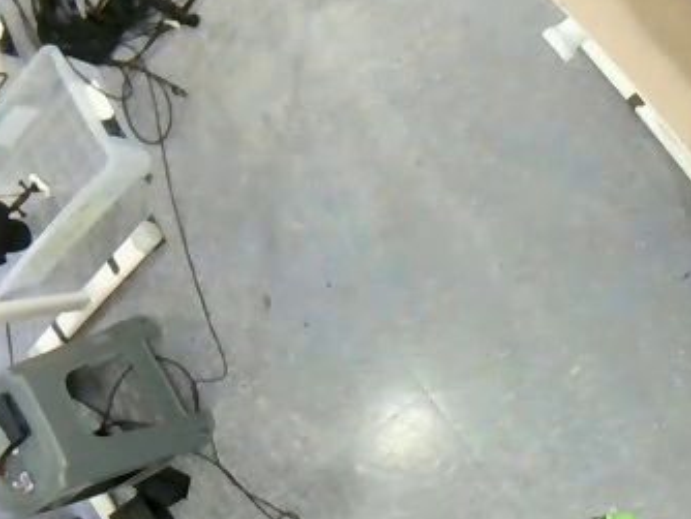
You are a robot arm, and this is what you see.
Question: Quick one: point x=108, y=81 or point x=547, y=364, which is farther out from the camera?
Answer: The farther one is point x=108, y=81.

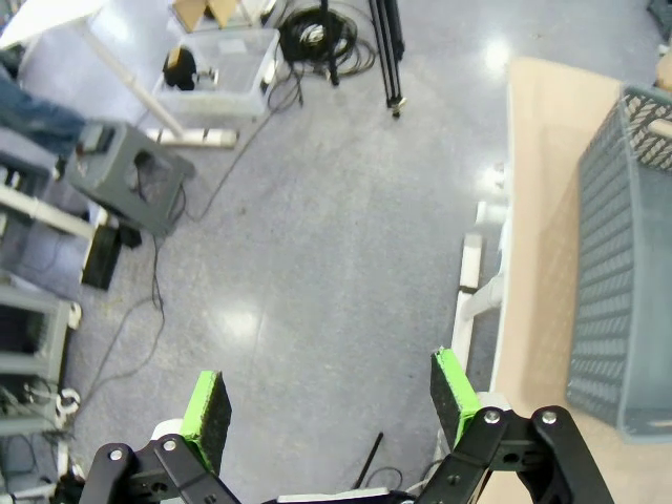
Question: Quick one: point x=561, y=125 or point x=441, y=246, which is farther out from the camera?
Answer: The farther one is point x=441, y=246.

